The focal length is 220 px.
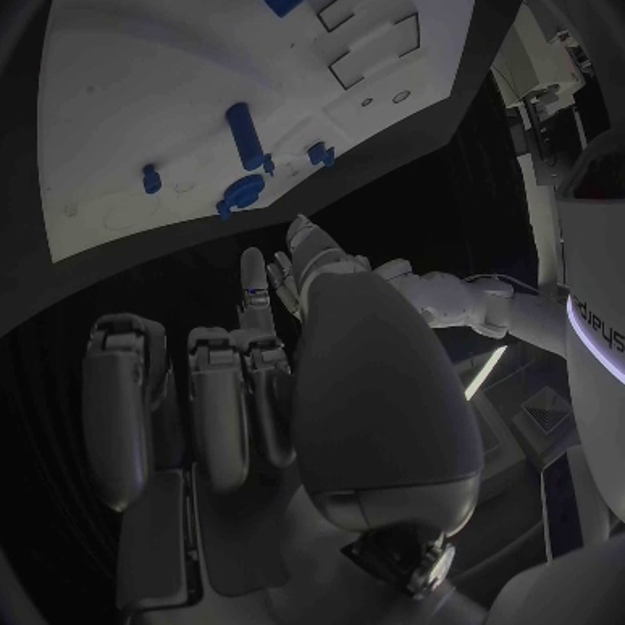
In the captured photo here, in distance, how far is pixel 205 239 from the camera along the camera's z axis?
438 millimetres

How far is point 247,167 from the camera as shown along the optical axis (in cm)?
12.8

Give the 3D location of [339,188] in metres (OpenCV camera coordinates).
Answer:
(0.082, -0.292, 0.594)

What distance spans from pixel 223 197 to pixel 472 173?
57.24 inches

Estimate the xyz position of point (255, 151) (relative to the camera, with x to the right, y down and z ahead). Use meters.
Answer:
(-0.036, -0.085, 0.124)

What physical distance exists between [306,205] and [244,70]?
0.553m

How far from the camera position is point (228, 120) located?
0.392ft

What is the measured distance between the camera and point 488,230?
106.6 cm

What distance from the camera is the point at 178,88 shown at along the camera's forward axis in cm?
7.7

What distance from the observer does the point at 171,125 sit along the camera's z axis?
3.82 inches

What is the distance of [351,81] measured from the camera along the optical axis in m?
0.129

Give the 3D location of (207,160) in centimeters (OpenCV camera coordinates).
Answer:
(-9.5, -11.1, 16.4)

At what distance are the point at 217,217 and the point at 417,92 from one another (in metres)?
0.349

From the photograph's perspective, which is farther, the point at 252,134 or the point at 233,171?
the point at 233,171

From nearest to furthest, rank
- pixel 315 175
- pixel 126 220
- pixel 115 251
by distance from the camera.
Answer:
pixel 126 220, pixel 115 251, pixel 315 175

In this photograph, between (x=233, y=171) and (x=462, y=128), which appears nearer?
(x=233, y=171)

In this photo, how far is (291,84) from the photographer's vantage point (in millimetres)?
135

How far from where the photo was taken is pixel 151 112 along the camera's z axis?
0.078 meters

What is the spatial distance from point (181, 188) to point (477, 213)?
1.527 metres

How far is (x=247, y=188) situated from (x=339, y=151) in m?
0.159

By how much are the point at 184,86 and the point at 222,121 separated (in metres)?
0.045

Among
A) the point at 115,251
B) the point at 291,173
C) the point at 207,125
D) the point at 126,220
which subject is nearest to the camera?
the point at 207,125

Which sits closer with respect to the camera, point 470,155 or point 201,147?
point 201,147
